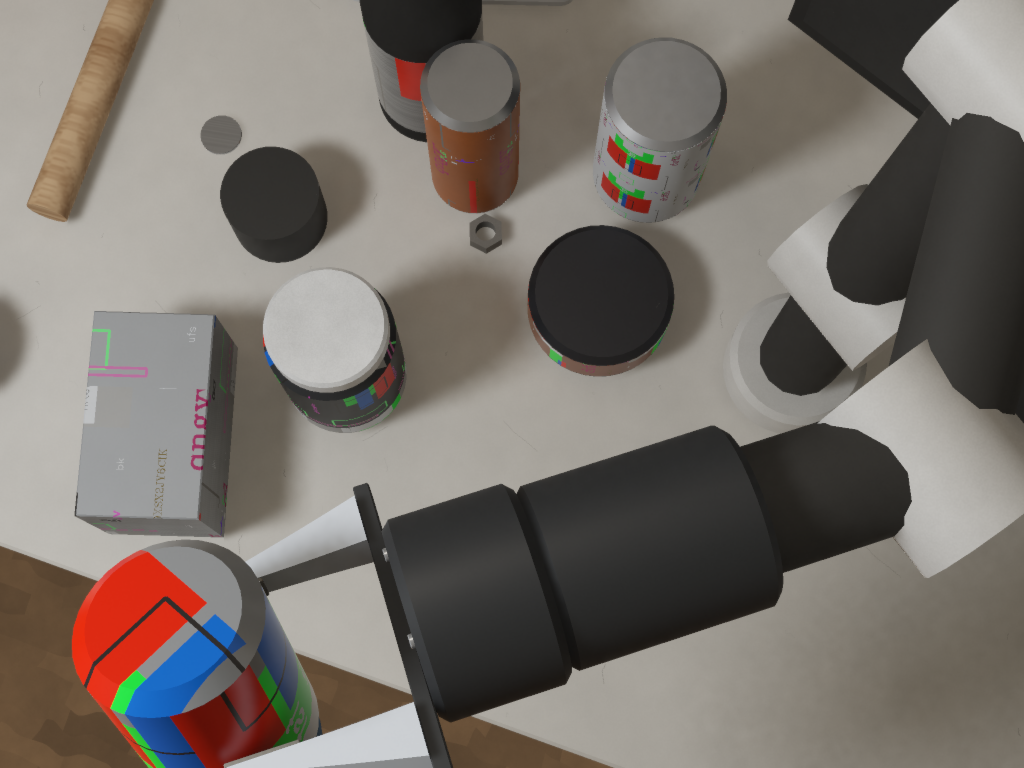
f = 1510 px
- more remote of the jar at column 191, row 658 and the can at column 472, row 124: the can
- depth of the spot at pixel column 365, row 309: 79 cm
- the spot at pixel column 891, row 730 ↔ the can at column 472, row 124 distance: 41 cm
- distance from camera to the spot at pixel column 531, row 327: 89 cm
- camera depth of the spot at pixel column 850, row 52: 84 cm
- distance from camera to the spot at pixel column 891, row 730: 85 cm
